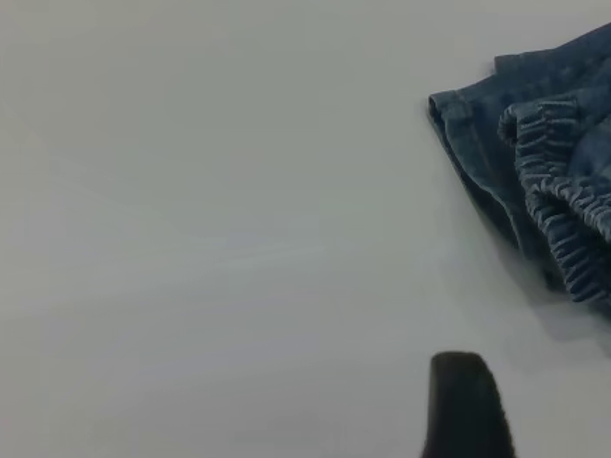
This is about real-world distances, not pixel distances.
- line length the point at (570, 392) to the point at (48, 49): 42 centimeters
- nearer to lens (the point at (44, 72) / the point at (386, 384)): the point at (386, 384)
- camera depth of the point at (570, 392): 45 centimeters
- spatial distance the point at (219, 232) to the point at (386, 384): 14 centimeters
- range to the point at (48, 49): 62 centimeters
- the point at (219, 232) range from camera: 52 centimeters
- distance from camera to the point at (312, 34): 62 centimeters
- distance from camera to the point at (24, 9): 65 centimeters
